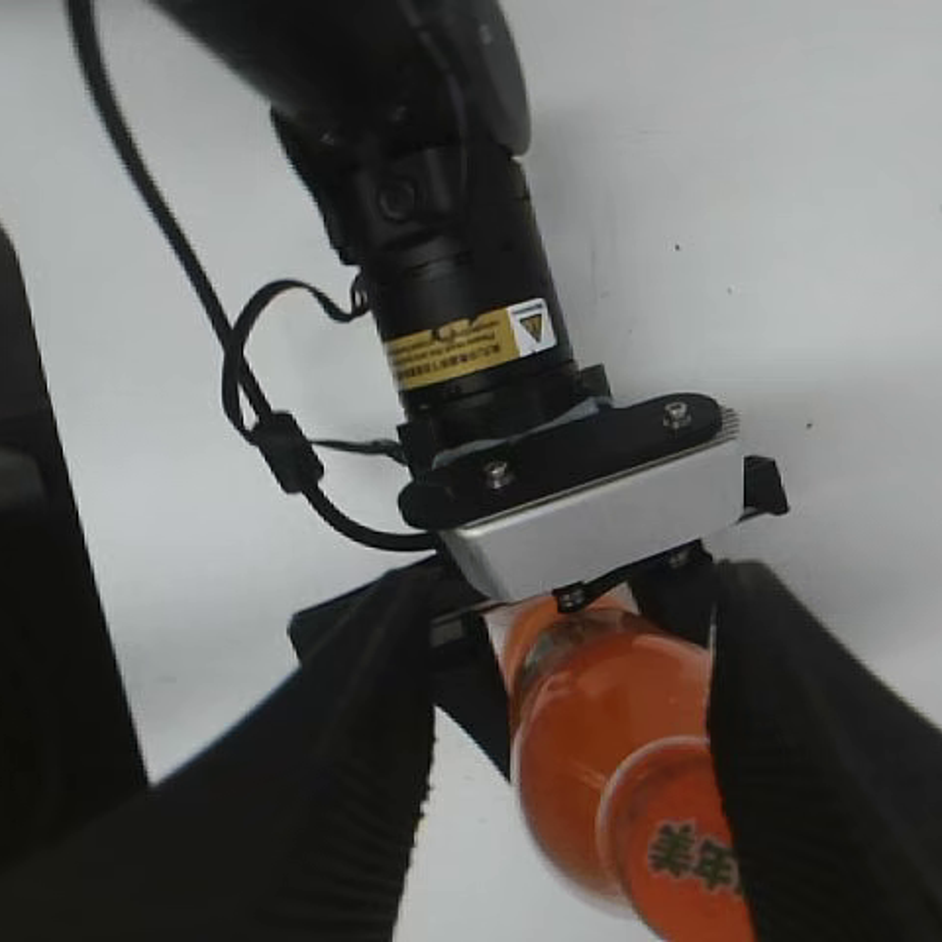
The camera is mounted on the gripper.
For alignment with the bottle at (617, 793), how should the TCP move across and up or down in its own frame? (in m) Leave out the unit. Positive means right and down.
0.006, 0.042

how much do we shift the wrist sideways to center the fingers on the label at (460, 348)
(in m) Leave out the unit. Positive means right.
-0.030

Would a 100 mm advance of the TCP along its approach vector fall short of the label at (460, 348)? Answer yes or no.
Yes.

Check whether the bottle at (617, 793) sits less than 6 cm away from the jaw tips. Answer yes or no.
Yes.

